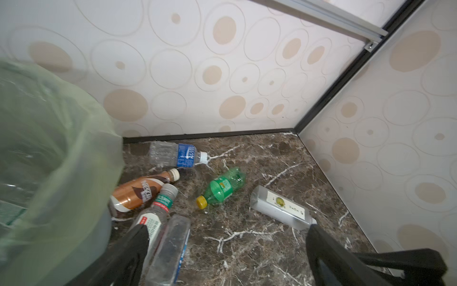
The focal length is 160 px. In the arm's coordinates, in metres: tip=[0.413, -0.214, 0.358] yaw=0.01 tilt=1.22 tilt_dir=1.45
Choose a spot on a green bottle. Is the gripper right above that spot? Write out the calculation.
Green bottle: pixel (224, 185)
Spot straight below the gripper: (174, 278)
Gap right in the picture: about 0.094 m
Gap up in the picture: about 0.185 m
Picture right, in the arm's axes = (cos(yaw), sin(yaw)) = (cos(0.01), sin(0.01)) = (1.000, 0.010)
Picture up, in the arm's axes = (-sin(yaw), cos(yaw)) = (-0.010, 1.000)
Move = gap right * picture right + gap up * picture up = 0.094 * (1.000, 0.010) + 0.185 * (-0.010, 1.000) = (0.092, 0.186) m
New position = tip + move = (0.413, -0.214) + (0.092, 0.186) = (0.505, -0.028) m
Length of the move = sqrt(0.092^2 + 0.186^2) = 0.208 m
Lined up (within 0.02 m)? 0.208 >= 0.02, so no
